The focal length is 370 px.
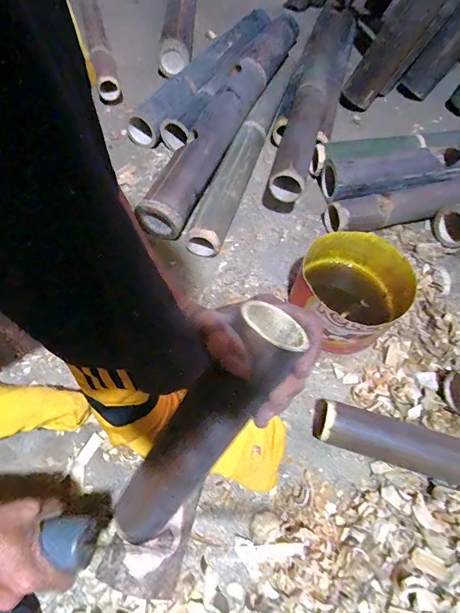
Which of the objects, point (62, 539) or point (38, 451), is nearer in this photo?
point (62, 539)

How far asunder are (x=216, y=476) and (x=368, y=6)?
4.405 feet

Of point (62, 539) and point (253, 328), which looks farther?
point (62, 539)

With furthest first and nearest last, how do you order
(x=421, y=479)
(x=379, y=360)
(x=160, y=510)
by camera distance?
(x=379, y=360)
(x=421, y=479)
(x=160, y=510)

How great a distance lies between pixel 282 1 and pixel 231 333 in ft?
5.081

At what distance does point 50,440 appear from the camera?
451 mm

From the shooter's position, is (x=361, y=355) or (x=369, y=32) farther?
(x=369, y=32)

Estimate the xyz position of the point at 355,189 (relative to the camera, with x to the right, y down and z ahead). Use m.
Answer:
(0.222, -0.207, 0.649)

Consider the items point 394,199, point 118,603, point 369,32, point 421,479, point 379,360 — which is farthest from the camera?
point 369,32

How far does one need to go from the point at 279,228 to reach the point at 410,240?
22.7 centimetres

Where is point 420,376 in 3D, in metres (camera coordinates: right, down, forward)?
(0.260, 0.095, 0.499)

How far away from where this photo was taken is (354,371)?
0.509 meters

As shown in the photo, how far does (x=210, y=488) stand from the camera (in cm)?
43.1

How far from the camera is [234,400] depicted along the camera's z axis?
0.260 meters

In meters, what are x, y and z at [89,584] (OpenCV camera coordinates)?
(-0.144, 0.286, 0.378)

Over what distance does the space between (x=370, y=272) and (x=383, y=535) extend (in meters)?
0.339

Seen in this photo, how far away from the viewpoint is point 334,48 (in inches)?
38.01

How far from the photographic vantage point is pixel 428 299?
0.560 m

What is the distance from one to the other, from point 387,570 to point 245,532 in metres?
0.150

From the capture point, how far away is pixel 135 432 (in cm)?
35.4

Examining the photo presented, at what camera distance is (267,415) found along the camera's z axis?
10.20 inches

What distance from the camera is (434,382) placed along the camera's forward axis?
0.490m

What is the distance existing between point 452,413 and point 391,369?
87mm
